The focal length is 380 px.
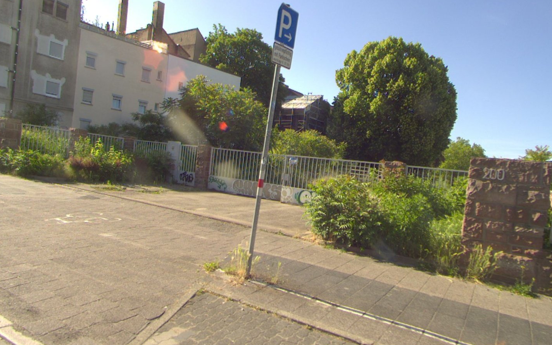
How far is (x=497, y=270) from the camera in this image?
569cm

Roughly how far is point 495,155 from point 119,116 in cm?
4221

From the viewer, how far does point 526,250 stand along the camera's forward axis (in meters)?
5.55

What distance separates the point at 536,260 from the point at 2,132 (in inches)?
621

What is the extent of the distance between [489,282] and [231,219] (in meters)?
5.24

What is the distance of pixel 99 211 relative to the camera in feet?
27.3

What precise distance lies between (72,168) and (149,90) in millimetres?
33519

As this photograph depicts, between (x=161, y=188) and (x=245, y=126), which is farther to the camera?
(x=245, y=126)

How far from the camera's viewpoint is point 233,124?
19.8 meters

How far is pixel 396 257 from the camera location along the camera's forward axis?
6451 mm

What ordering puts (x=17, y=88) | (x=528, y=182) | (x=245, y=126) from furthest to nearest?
1. (x=17, y=88)
2. (x=245, y=126)
3. (x=528, y=182)

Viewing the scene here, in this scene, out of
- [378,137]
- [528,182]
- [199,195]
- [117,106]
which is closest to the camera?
[528,182]

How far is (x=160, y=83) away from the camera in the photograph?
45354mm

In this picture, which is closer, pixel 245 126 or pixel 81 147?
pixel 81 147

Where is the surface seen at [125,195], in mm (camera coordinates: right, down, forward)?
(-4374, 629, 11049)

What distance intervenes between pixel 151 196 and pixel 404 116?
128 feet

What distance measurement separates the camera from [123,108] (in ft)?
139

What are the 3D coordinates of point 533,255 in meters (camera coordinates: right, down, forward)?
(3.67, 1.14, 5.49)

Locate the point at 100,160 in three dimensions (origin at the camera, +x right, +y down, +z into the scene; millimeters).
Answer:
(-6374, -405, 13775)

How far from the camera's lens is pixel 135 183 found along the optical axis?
14281mm

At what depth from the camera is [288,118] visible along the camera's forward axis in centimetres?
6908

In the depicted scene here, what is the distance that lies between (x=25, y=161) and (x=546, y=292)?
13.9 meters

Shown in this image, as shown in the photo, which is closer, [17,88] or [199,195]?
[199,195]
